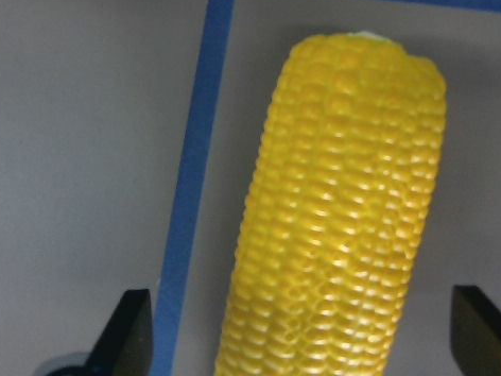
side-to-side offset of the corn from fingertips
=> 1.0 centimetres right
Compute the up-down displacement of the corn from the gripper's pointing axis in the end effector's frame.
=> 4.5 centimetres up
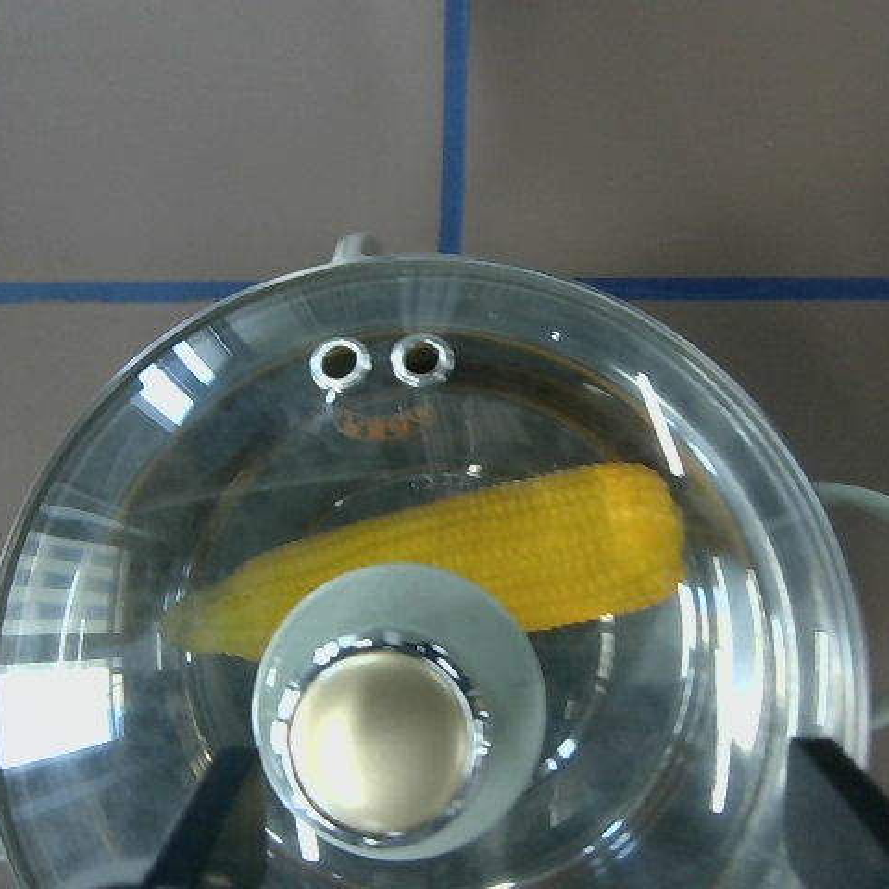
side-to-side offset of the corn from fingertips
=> 2.5 centimetres right
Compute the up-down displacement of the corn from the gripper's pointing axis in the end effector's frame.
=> 1.6 centimetres up
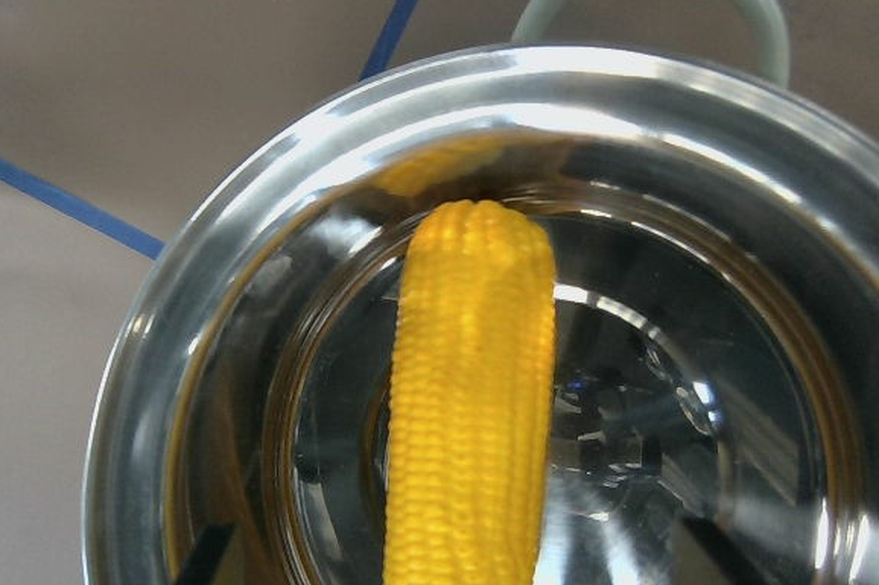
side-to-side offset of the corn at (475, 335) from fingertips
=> 1.2 centimetres right
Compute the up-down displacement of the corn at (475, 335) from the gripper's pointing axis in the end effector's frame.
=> 3.6 centimetres up
